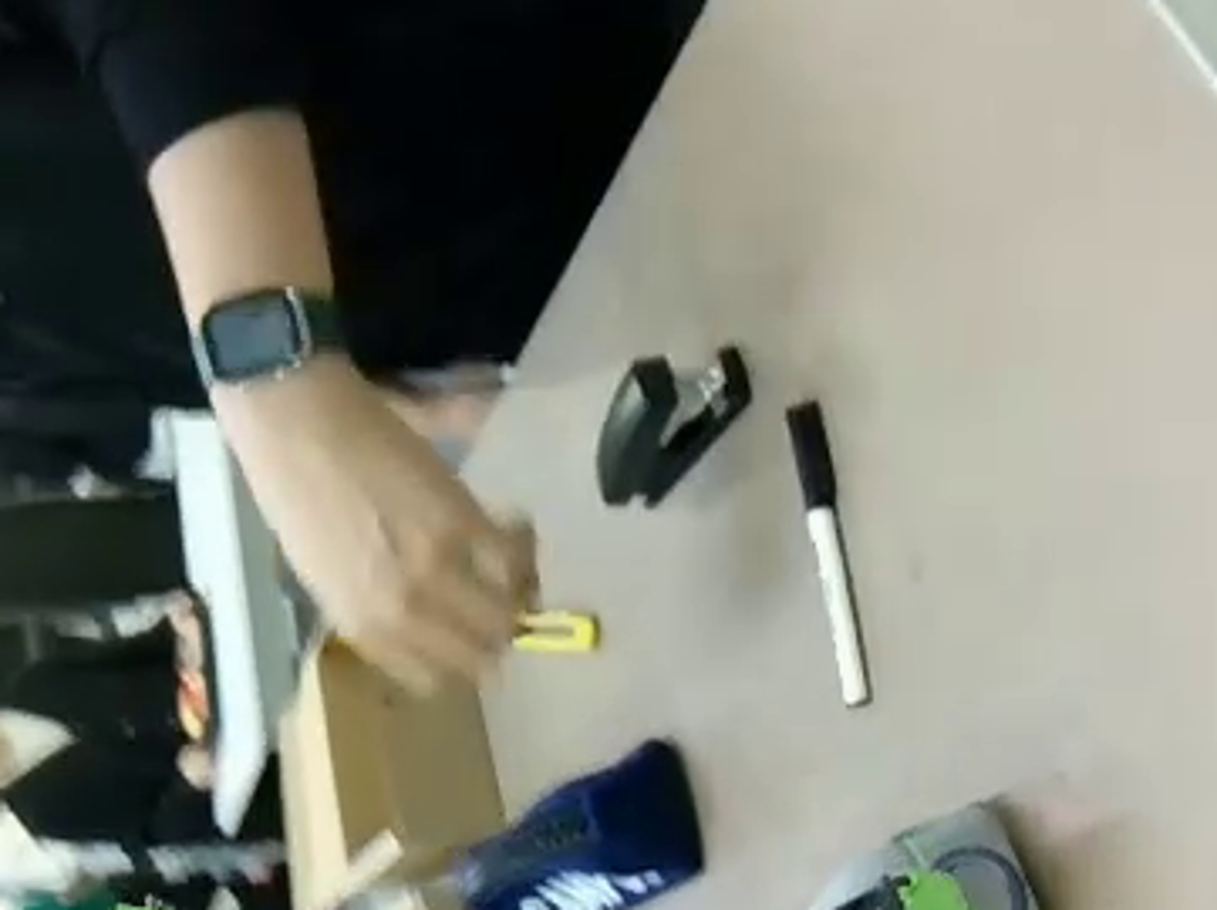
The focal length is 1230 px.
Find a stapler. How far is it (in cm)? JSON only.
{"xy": [672, 416], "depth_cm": 59.9}
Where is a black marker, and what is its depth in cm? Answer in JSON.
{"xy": [807, 429], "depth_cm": 53.4}
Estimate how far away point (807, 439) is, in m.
0.534
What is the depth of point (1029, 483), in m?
0.414
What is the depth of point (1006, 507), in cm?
42.7
